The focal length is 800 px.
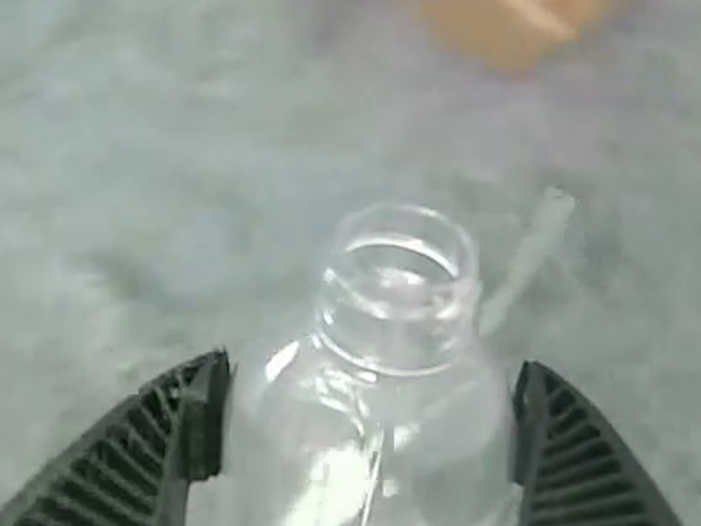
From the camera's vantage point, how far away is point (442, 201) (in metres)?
0.27

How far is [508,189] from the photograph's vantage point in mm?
278

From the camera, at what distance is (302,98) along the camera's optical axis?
0.878ft

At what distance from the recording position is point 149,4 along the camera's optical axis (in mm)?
260

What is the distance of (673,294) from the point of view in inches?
11.33

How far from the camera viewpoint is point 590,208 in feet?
0.93

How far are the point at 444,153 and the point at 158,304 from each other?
0.11 m

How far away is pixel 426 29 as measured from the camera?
26.4cm

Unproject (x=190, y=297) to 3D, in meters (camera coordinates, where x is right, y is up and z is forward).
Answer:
(-0.053, -0.011, 0.262)

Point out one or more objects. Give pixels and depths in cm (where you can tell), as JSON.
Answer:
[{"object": "thin pale tube", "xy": [535, 239], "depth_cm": 28.0}, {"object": "clear bottle", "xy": [371, 430]}]

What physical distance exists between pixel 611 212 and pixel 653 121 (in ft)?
0.12

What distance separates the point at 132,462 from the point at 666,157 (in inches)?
9.43

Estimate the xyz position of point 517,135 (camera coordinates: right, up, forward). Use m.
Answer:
(0.058, 0.044, 0.279)

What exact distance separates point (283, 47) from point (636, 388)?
170 millimetres

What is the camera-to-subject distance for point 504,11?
0.23 m
